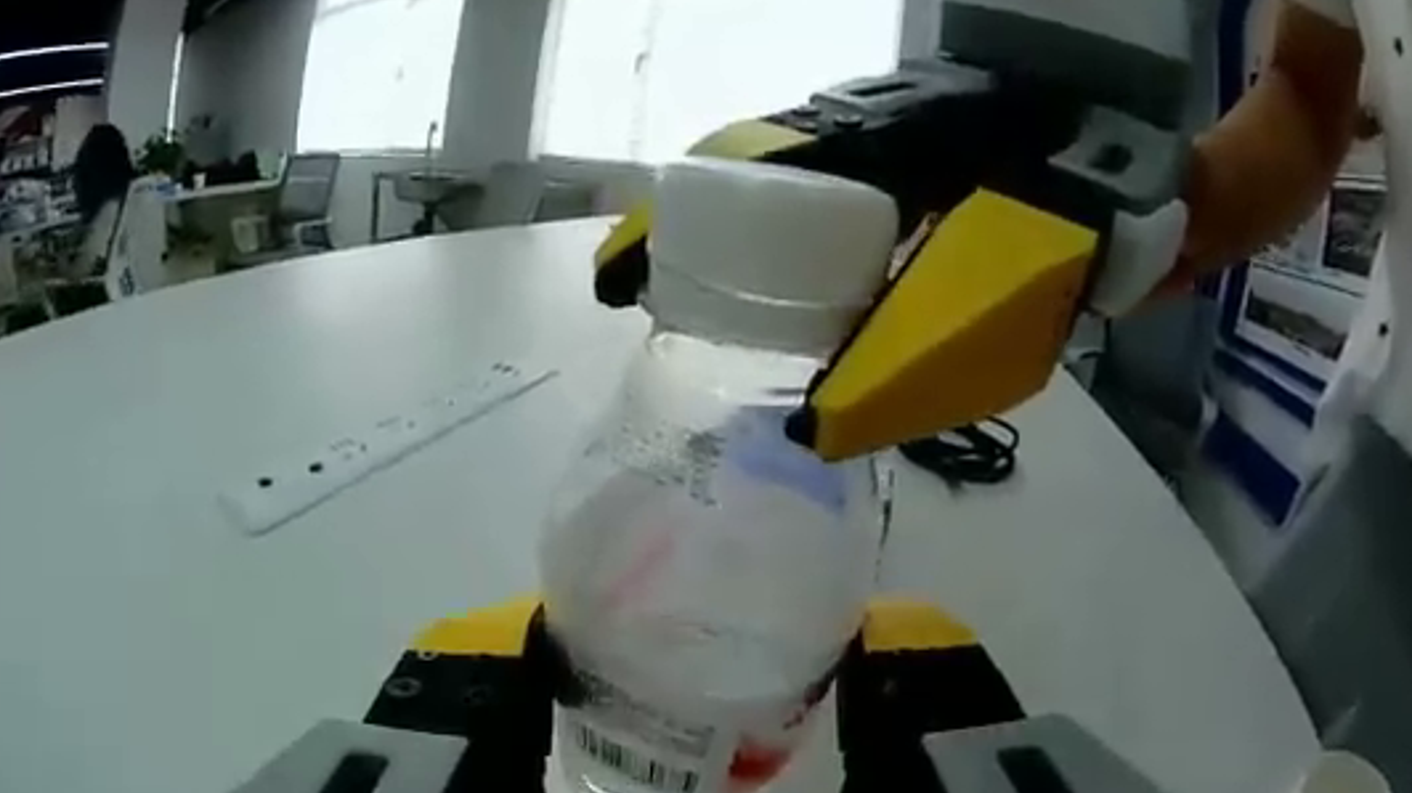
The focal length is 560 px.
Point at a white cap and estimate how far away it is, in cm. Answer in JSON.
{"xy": [771, 255], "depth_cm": 6.4}
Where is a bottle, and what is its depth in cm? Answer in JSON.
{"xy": [707, 555], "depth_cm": 7.2}
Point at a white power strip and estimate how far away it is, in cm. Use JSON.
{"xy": [269, 497], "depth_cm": 22.6}
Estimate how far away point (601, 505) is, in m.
0.078
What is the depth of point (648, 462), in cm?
7.5
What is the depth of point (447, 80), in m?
2.822
